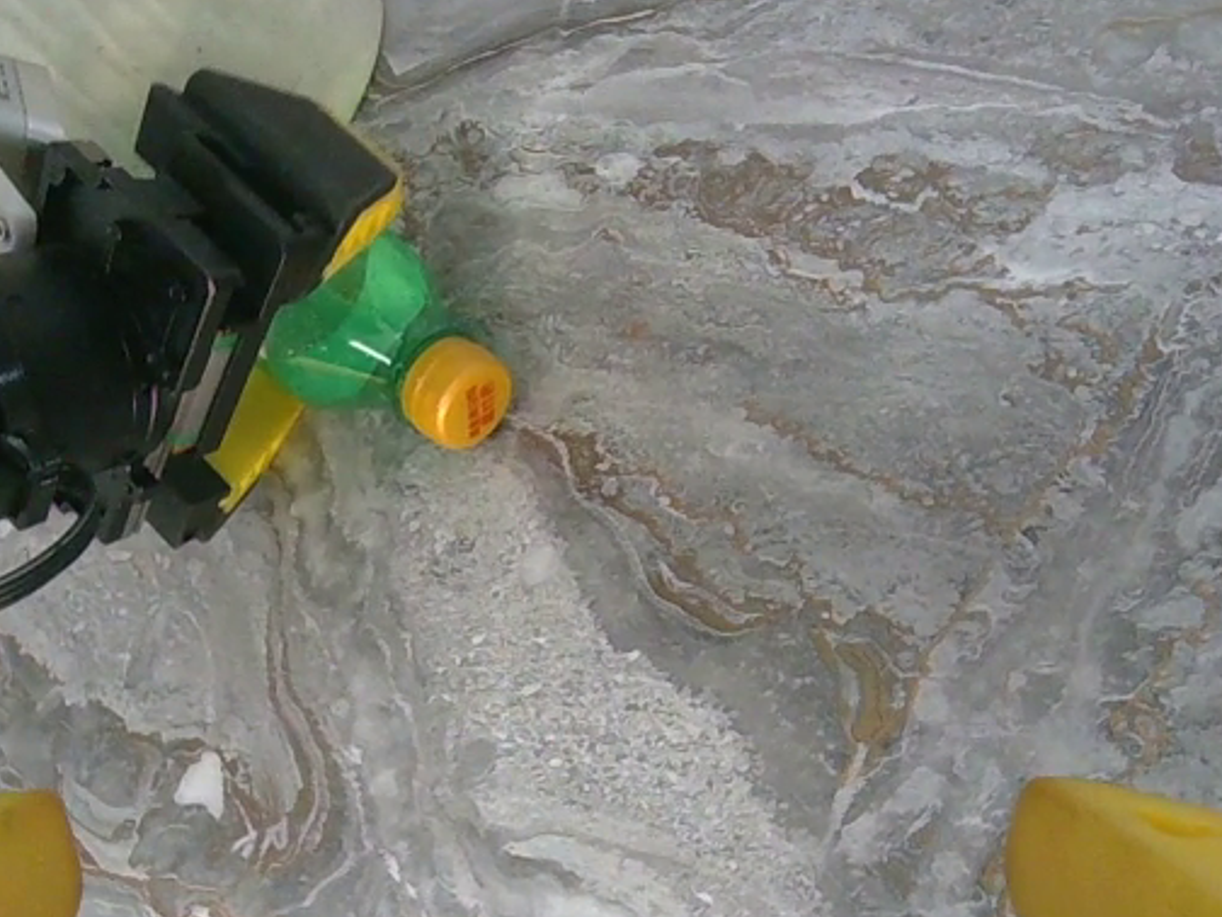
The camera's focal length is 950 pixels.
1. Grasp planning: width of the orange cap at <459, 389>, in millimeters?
approx. 31 mm
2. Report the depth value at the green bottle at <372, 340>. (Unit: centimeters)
approx. 28.5 cm
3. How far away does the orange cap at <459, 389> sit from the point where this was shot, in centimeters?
approx. 26.1 cm
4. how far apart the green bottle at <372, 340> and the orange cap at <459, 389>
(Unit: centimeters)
approx. 4.0 cm
